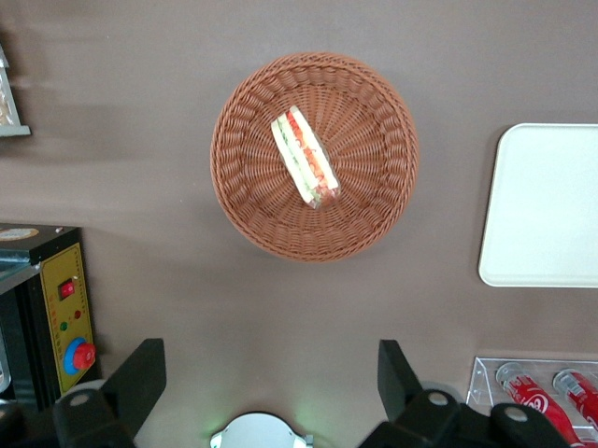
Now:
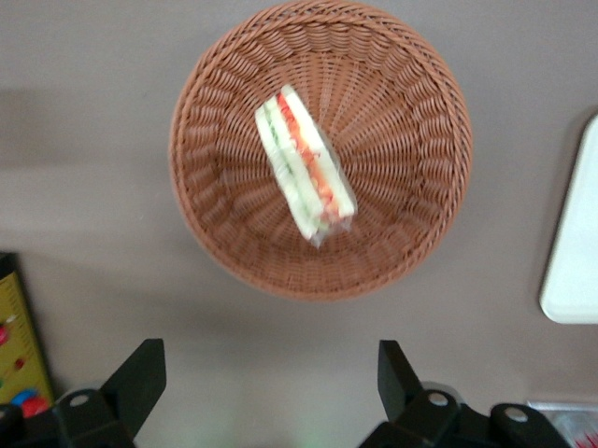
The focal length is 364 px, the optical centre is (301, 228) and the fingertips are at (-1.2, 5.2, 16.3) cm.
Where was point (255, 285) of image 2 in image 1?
[266, 248]
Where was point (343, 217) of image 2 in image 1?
[331, 189]
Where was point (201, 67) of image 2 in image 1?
[237, 92]
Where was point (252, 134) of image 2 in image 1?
[268, 139]
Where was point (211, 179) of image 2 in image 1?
[237, 171]
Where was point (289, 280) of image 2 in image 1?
[291, 246]
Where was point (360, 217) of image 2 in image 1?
[343, 200]
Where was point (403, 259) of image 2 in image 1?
[373, 230]
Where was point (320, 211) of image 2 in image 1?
[315, 185]
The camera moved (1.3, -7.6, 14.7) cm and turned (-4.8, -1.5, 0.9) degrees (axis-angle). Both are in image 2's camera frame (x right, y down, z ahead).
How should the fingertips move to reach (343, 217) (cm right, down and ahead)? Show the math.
Same point in image 1: (331, 189)
Lens distortion: small
Corrected for the turn = (331, 189) rotated by (4.8, 1.5, -0.9) degrees = (340, 157)
Parallax in y = 157 − 217 = -60 px
Pixels from centre = 157 − 228 = -71 px
Depth = (focal length × move down − pixels from centre × move ahead) / parallax = (364 × (-7.6) − (-71) × 14.7) / (-60) = (-2766.4 − (-1043.7)) / (-60) = -1722.7 / (-60) = 28.7 cm
Right of the camera = (x − centre x) × depth / focal length = (343 − 301) × 28.7 / 364 = 3.3 cm
Down from the camera = (y − centre y) × depth / focal length = (217 − 228) × 28.7 / 364 = -0.9 cm
From the fingertips = (right, down, depth) − fingertips = (3.3, -0.9, 28.7) − (-1.2, 5.2, 16.3) = (4.5, -6.1, 12.4) cm
If I closed now, would that point be between the fingertips? no
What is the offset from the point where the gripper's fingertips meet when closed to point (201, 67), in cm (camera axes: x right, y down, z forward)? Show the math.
Same point in image 1: (237, 92)
Lens distortion: small
Corrected for the turn = (237, 92) rotated by (4.8, 1.5, -0.9) degrees = (242, 58)
Parallax in x = 242 − 201 = 41 px
Pixels from centre = 242 − 301 = -59 px
Depth = (focal length × move right − pixels from centre × move ahead) / parallax = (364 × 1.3 − (-59) × 14.7) / 41 = (473.2 − (-867.3)) / 41 = 1340.5 / 41 = 32.7 cm
Right of the camera ≈ -9.1 cm
Down from the camera ≈ -14.6 cm
From the fingertips = (right, down, depth) − fingertips = (-9.1, -14.6, 32.7) − (-1.2, 5.2, 16.3) = (-7.9, -19.8, 16.4) cm
If I closed now, would that point be between the fingertips? no
